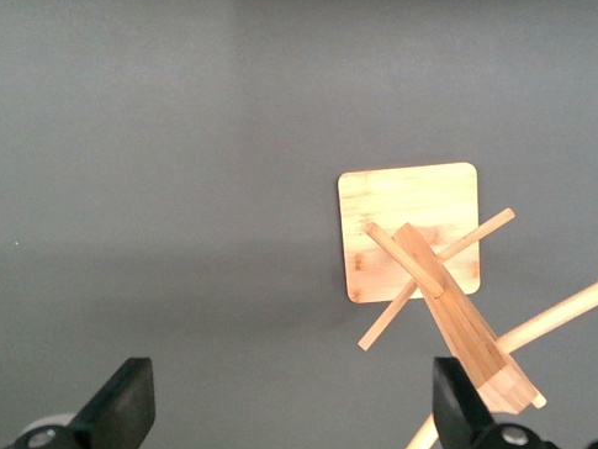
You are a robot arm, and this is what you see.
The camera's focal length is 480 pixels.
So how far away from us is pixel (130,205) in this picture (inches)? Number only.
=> 23.2
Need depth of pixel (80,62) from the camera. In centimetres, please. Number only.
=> 55.5
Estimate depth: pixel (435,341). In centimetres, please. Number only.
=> 60.7
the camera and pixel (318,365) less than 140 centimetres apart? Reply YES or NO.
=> YES
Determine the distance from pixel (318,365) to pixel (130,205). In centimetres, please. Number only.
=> 31.1
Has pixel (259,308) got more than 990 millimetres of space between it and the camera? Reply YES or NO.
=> NO
